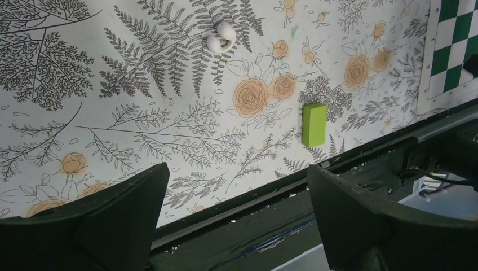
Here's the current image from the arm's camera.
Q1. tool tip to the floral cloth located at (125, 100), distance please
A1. Approximately 4.9 in

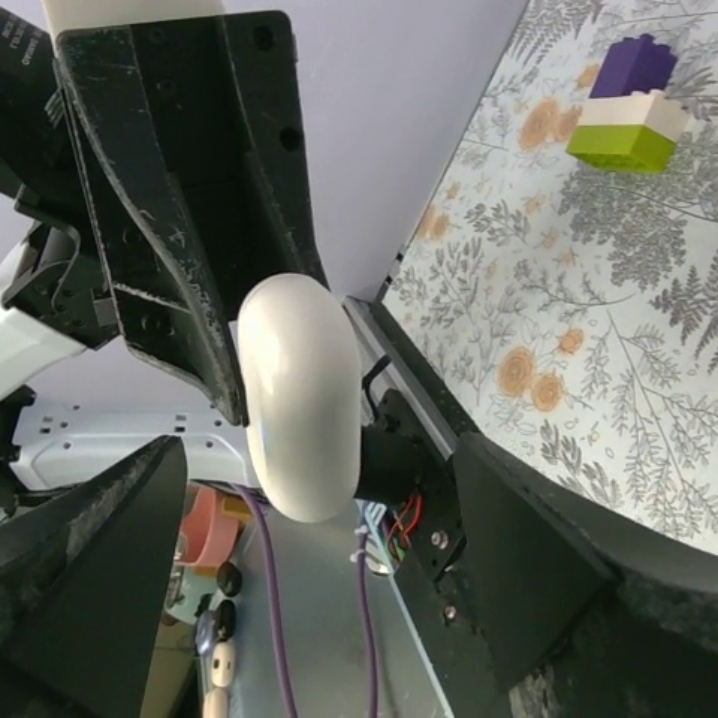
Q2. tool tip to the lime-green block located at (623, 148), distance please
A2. Approximately 14.0 in

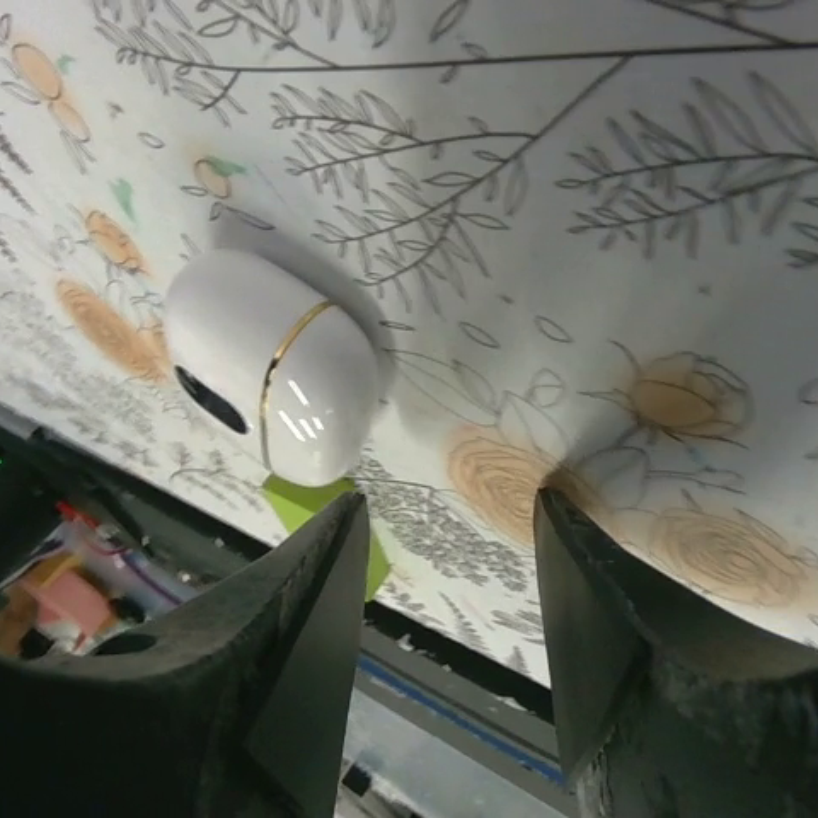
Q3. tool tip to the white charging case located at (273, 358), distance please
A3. Approximately 1.8 in

